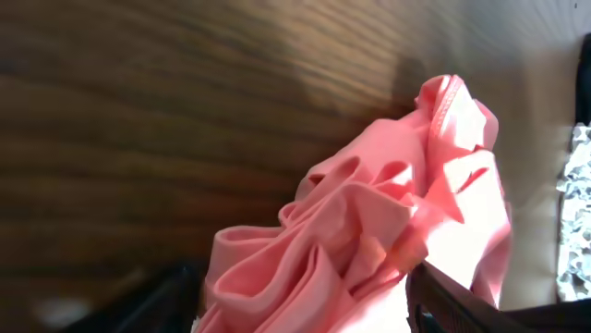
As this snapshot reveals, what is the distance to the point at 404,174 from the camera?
0.332 feet

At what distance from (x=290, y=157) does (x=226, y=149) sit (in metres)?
0.027

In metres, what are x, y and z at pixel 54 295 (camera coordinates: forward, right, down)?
(0.075, -0.062, 0.032)

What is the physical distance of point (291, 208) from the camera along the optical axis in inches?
4.33

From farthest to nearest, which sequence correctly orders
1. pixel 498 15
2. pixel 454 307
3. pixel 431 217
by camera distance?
1. pixel 498 15
2. pixel 431 217
3. pixel 454 307

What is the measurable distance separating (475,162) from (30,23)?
0.154 meters

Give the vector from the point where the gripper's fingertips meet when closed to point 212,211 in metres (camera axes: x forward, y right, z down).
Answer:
(0.004, -0.027, -0.019)

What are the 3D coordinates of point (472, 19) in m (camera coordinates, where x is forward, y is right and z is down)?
(0.214, 0.126, -0.106)

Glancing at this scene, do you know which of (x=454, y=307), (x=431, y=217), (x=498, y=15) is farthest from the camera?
(x=498, y=15)

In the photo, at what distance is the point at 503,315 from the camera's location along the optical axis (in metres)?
0.061

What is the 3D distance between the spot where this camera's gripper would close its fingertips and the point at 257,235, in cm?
1.7

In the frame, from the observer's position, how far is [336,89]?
0.434 feet

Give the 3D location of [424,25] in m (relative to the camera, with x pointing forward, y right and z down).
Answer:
(0.174, 0.074, -0.083)

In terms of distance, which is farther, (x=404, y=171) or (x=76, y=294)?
(x=404, y=171)

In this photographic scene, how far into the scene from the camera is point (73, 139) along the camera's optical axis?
7.5cm

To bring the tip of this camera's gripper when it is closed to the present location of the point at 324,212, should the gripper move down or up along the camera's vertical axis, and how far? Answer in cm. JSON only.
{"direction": "up", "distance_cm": 2.0}

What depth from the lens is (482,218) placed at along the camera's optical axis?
129 mm

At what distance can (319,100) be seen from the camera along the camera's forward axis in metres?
0.126

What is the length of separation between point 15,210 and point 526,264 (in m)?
0.460

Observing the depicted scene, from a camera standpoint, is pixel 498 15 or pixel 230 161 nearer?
pixel 230 161

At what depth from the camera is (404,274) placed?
0.090 m

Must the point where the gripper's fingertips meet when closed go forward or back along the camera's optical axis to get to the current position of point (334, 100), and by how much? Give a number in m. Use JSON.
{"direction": "forward", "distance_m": 0.037}

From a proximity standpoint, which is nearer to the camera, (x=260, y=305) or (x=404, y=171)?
(x=260, y=305)

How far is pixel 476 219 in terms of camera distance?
12.6 cm

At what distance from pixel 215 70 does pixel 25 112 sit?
0.050 meters

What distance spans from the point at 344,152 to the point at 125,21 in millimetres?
82

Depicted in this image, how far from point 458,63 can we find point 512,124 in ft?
0.434
